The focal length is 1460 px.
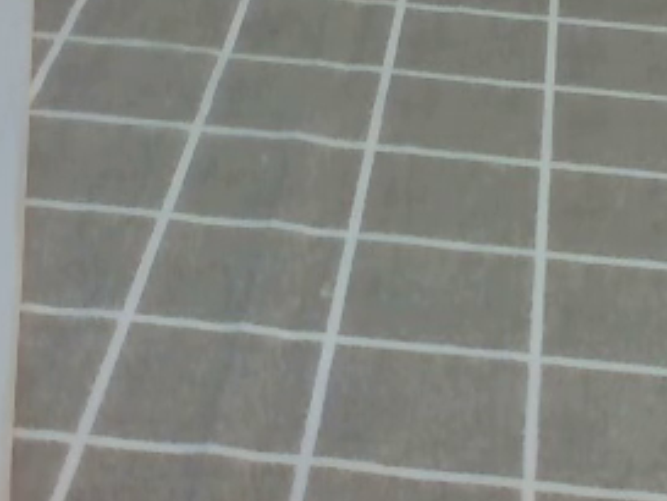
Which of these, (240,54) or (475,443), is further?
(240,54)

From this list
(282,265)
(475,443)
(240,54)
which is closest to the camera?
(475,443)

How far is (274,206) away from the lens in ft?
1.28

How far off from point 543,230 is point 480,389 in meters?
0.06

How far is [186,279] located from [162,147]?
5.7 centimetres

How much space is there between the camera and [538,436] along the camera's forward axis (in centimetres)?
32.8

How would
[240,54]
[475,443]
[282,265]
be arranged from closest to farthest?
[475,443]
[282,265]
[240,54]

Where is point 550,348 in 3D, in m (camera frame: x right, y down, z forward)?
(0.052, 0.024, 0.349)

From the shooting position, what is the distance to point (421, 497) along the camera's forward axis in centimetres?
31.3

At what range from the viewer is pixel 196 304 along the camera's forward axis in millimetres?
360

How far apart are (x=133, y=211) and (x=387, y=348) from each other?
0.08 metres

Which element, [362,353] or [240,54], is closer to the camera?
[362,353]

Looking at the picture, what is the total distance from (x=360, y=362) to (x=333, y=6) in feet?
0.53

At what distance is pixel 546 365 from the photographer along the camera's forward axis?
0.34 meters

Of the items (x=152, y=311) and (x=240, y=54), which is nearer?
(x=152, y=311)

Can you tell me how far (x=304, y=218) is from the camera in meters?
0.39

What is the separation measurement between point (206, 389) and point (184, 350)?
14 mm

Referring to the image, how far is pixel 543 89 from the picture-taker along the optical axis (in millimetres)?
436

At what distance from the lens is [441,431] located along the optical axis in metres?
0.33

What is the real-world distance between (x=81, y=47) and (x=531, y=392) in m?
0.19

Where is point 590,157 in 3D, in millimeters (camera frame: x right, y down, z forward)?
(72, -26, 409)

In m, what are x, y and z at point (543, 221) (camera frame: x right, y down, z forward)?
(0.056, -0.008, 0.387)

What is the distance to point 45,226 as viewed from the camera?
383 millimetres
